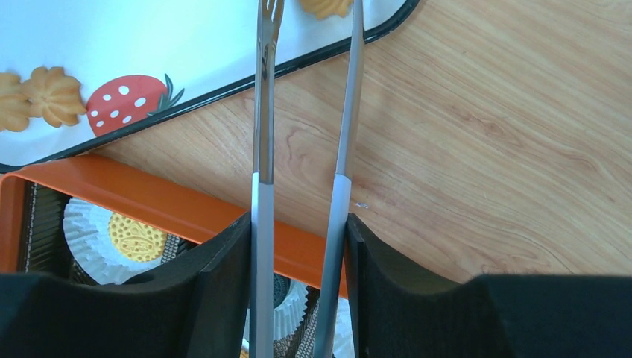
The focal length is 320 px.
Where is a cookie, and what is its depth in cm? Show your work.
Location: (51, 89)
Edges: (46, 68), (59, 126)
Span in the image = √((59 − 46)² + (126 − 68)²) = 59 px
Actual span ≈ 4.2 cm
Depth = focal length × actual span / span in the image = 320 × 4.2 / 59 = 22.8 cm
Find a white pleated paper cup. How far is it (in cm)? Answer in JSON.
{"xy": [106, 265], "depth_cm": 25.3}
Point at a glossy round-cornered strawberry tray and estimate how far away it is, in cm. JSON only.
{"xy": [156, 57], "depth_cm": 22.0}
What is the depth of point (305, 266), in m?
0.192
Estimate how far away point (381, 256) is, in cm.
9.1
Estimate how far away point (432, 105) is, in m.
0.209
